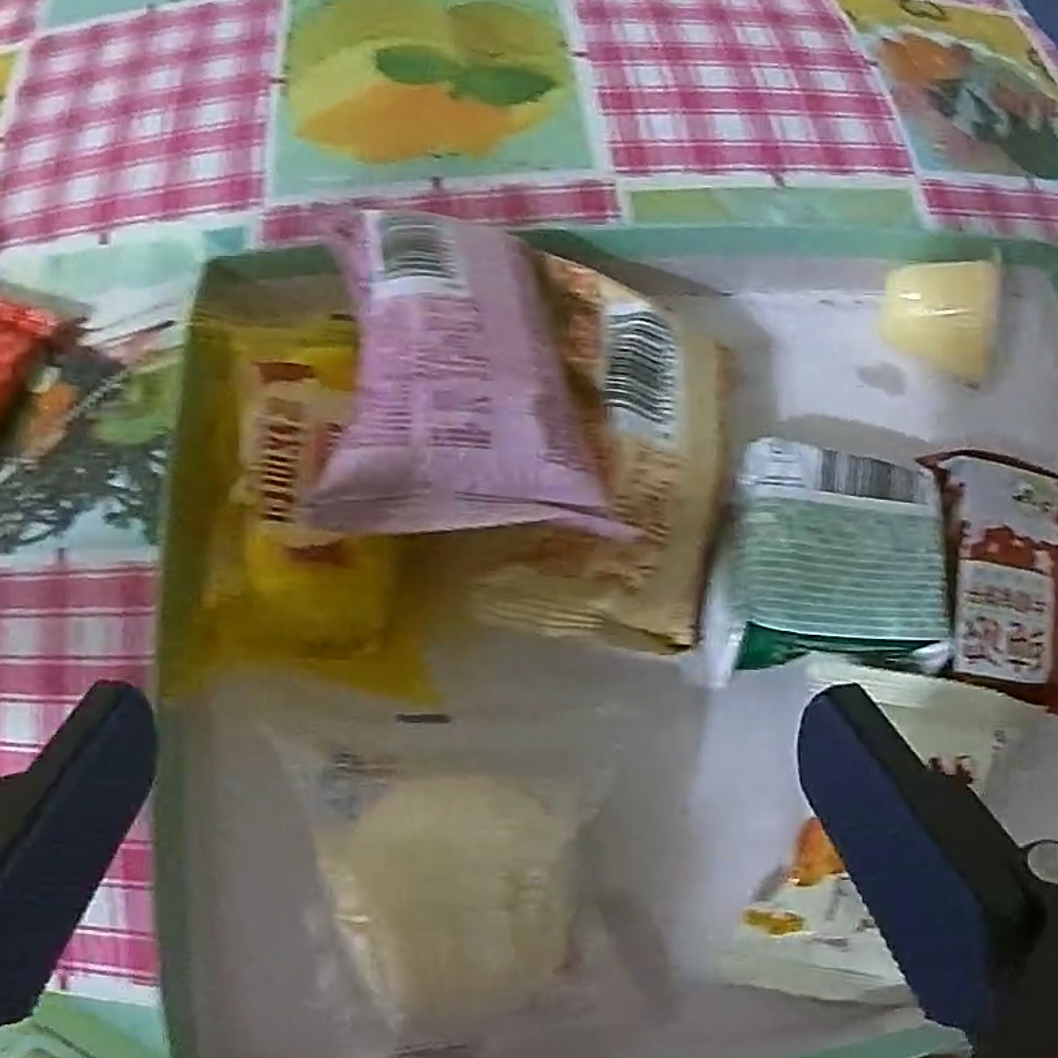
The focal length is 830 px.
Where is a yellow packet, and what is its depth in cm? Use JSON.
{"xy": [652, 380], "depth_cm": 20.0}
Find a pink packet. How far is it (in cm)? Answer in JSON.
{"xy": [465, 429], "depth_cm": 16.3}
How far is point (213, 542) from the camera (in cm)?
19.5
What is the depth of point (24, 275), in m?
0.276
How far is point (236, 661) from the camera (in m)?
0.193
